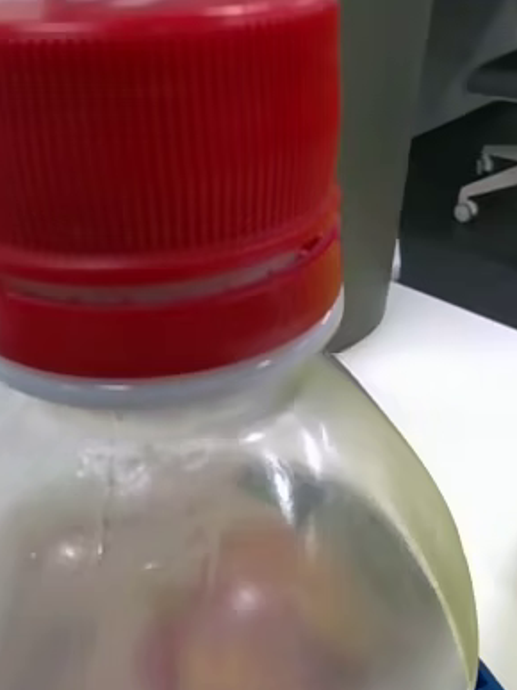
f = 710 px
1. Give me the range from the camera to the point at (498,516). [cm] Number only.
31
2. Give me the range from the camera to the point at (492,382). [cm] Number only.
39
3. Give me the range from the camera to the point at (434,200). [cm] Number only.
253
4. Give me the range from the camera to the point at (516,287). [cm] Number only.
196
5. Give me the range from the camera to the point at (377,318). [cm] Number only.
45
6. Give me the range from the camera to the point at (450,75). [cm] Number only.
303
